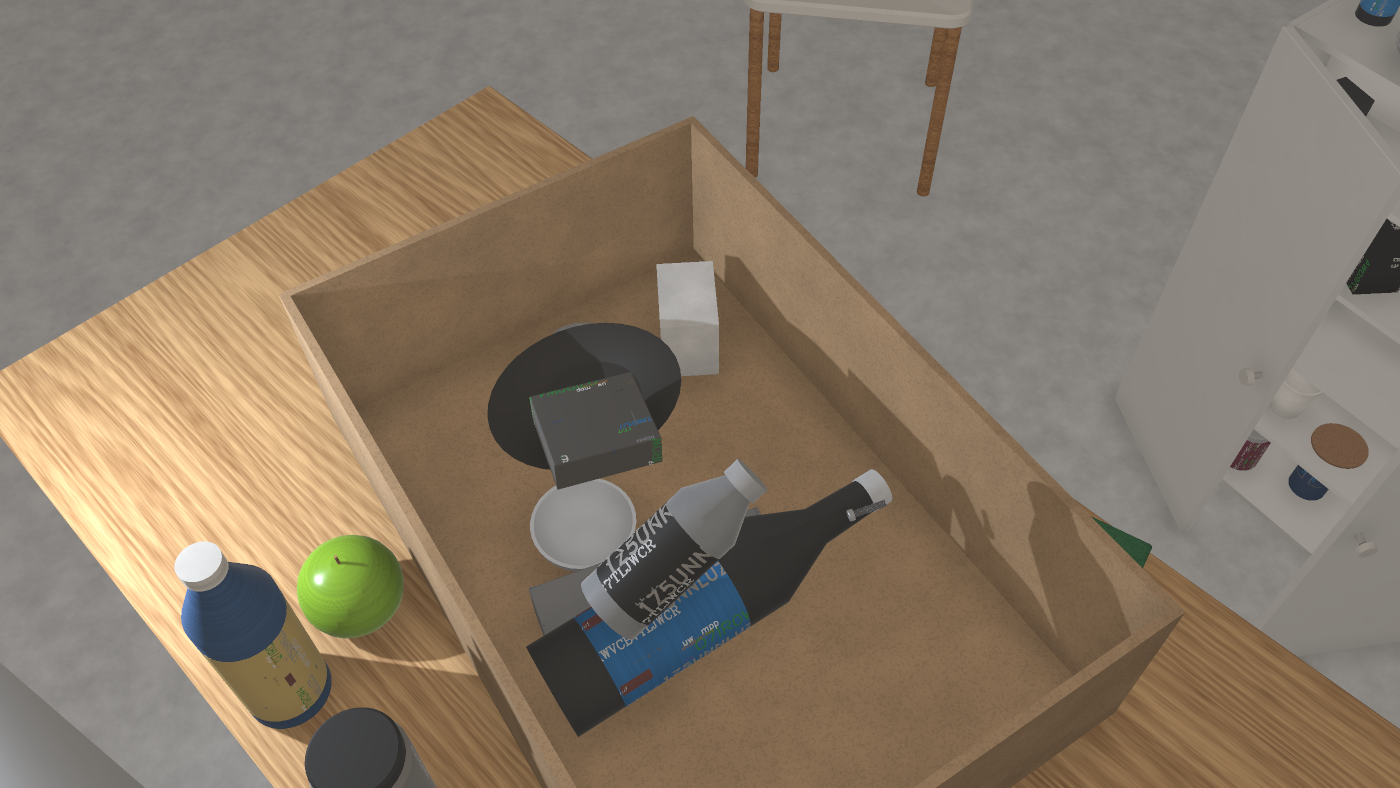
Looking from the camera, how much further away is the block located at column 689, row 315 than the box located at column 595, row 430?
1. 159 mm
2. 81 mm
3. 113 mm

1

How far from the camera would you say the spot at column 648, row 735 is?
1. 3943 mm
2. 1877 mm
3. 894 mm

3

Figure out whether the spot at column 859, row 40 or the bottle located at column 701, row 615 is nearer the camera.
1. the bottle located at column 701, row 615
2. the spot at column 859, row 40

1

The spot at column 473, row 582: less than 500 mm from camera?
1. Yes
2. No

2

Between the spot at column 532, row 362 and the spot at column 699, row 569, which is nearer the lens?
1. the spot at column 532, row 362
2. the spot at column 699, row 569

2

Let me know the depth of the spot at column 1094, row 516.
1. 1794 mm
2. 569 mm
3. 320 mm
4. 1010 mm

4

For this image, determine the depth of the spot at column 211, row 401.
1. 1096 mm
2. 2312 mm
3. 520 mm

1

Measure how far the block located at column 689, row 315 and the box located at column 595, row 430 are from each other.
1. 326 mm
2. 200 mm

2

